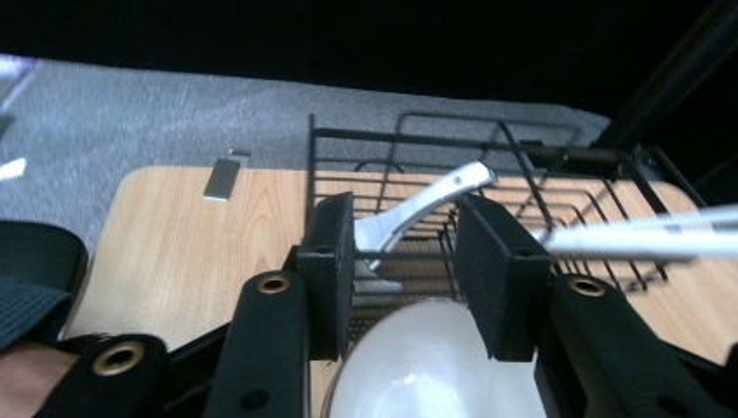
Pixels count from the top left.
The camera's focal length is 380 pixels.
does the small bowl at (418, 366) sit closer to the lens than the pale spoon at (427, 204) does
Answer yes or no.

yes

Tell me the distance between the camera and the surface at (716, 23).

about 946 mm

Tell me how far it is between the surface at (201, 272) and the pale spoon at (427, 204).

about 176 mm

Find the distance between the surface at (126, 241) and the camera.

about 286 mm

Quick one: the surface at (373, 40) nearer the lens than the surface at (201, 272)? Answer yes or no.

no

From the camera's point of view, is the surface at (150, 182) or the surface at (70, 49) farther away?

the surface at (70, 49)

How far is the surface at (472, 89) from me, looking through this camera?

about 1259 mm

